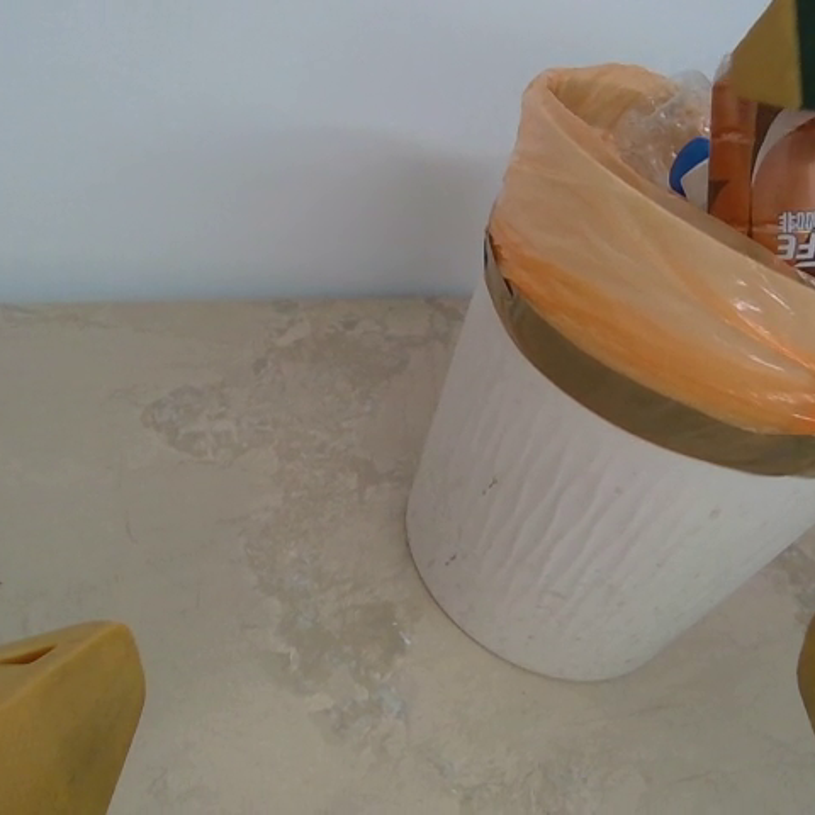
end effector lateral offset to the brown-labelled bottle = right by 4.7 inches
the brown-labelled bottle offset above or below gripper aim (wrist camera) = up by 1.7 inches
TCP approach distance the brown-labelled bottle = 7.1 inches
